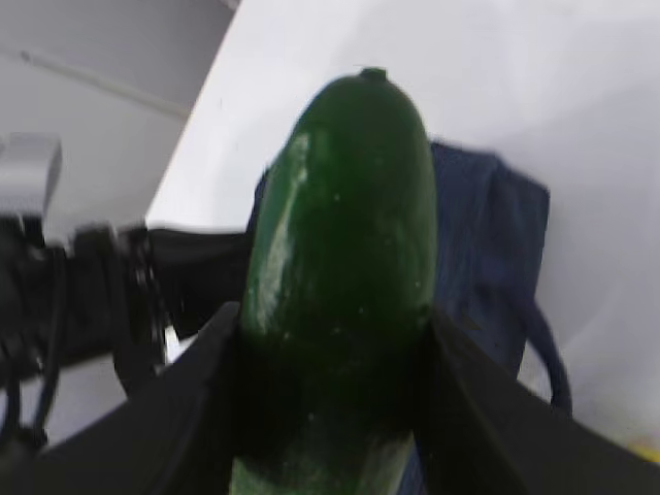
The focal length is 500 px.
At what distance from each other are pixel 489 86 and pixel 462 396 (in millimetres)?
419

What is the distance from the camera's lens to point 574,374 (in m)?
0.37

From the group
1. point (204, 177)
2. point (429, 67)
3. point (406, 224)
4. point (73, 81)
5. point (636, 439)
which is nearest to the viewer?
point (406, 224)

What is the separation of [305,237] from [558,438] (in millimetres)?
50

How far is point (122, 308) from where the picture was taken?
11.07 inches

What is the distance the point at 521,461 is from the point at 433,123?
0.45 metres

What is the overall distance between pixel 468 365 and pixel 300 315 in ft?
0.10

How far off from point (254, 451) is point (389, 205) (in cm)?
6.0

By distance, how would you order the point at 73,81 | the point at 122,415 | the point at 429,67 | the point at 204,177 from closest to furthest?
the point at 122,415, the point at 429,67, the point at 204,177, the point at 73,81

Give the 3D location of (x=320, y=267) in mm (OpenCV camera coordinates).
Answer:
(-2, 7, 93)

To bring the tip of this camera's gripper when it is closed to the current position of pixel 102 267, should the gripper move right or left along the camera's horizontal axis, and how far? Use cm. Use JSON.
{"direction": "left", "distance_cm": 12.9}

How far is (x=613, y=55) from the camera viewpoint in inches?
15.28

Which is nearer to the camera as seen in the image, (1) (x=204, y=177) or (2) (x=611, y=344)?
(2) (x=611, y=344)

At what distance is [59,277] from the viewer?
0.921ft

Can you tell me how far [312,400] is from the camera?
10.0 cm

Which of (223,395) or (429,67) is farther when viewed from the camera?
(429,67)

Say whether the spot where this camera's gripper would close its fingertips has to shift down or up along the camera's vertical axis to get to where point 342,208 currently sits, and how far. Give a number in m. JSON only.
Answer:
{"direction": "up", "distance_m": 0.029}

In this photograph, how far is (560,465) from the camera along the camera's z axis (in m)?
0.06

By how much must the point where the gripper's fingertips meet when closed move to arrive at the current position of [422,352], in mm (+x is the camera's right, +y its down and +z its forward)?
(19, -1, -20)

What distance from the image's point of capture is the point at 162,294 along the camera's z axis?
0.957 ft

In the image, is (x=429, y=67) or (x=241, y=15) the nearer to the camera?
(x=429, y=67)

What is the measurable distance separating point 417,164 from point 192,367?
54 millimetres

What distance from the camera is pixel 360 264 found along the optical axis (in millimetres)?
93

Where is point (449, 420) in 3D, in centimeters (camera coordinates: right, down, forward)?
(2.0, 3.2, 8.5)

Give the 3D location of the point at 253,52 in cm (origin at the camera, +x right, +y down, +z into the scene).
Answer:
(-10.6, -23.7, 68.1)

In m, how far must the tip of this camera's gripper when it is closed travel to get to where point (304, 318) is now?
0.03

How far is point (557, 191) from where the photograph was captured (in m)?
0.40
